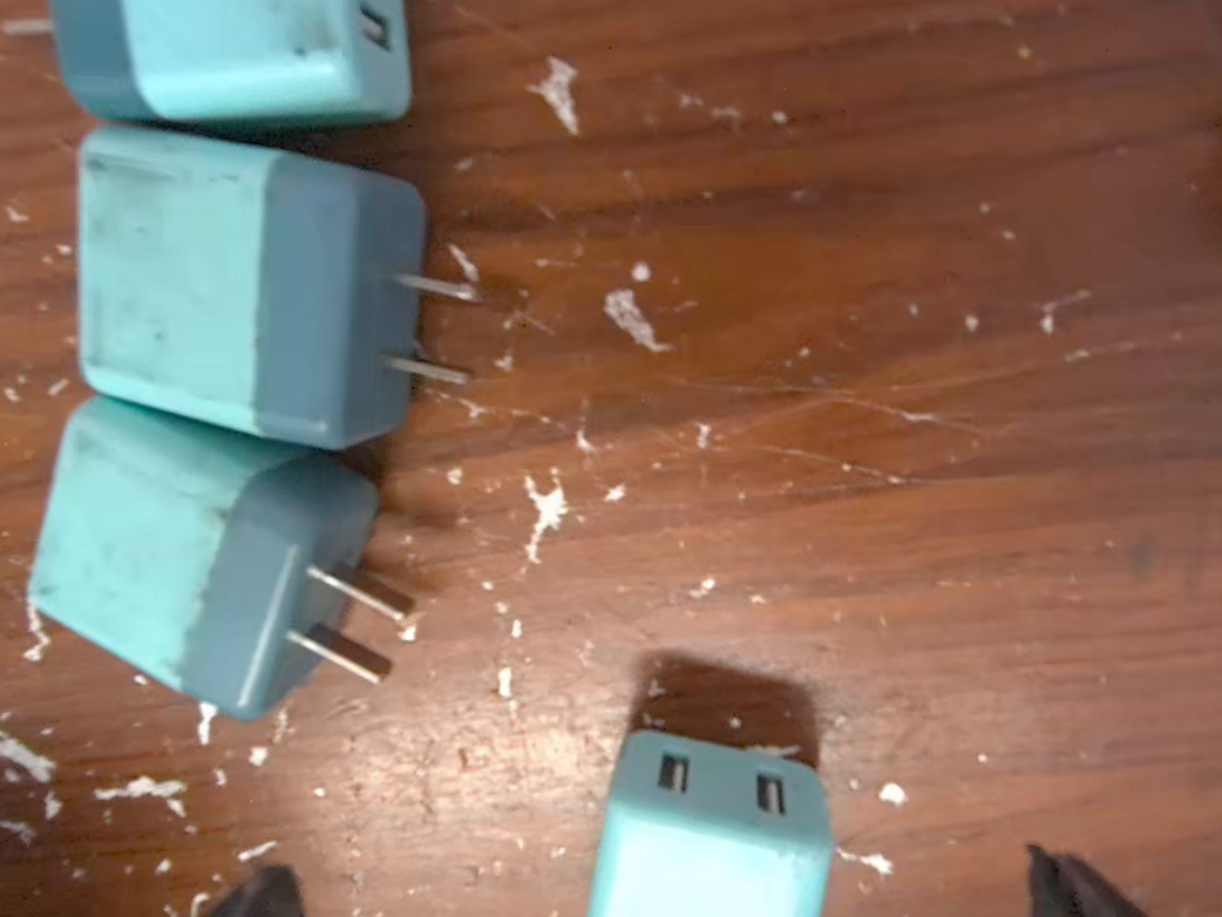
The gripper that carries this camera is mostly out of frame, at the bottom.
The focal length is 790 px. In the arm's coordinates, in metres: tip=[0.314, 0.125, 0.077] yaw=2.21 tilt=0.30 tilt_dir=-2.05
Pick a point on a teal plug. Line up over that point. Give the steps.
Teal plug: at (717, 819)
Going straight down, the gripper lands at: (676, 670)
Gap right in the image ≈ 0.009 m
Gap up in the image ≈ -0.014 m
Image right, in the arm's axes = (cos(yaw), sin(yaw)) = (cos(2.21), sin(2.21)) = (-0.597, 0.803)
Image up, in the arm's axes = (-sin(yaw), cos(yaw)) = (-0.803, -0.597)
Move = gap right × image right + gap up × image up = 0.009 × (-0.597, 0.803) + (-0.014) × (-0.803, -0.597) = (0.006, 0.016) m
Goal = tip + move = (0.314, 0.125) + (0.006, 0.016) = (0.320, 0.141) m
Length of the move = √(0.006² + 0.016²) = 0.017 m
Lined up before moving (within 0.02 m)? 0.017 < 0.02, so yes
